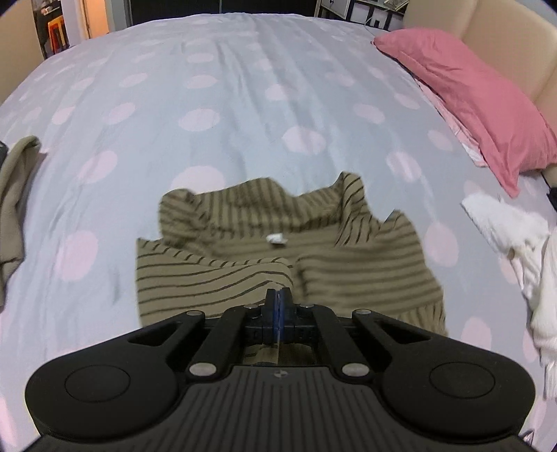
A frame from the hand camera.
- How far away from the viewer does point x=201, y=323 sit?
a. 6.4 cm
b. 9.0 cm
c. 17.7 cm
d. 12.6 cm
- b
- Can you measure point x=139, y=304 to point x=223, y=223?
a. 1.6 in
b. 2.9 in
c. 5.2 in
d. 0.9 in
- c
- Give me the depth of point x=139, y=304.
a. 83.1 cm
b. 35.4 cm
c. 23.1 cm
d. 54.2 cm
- c
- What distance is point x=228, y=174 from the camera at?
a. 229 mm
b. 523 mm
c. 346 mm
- c
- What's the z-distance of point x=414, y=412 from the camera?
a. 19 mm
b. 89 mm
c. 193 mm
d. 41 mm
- d
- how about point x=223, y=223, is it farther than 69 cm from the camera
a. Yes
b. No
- b
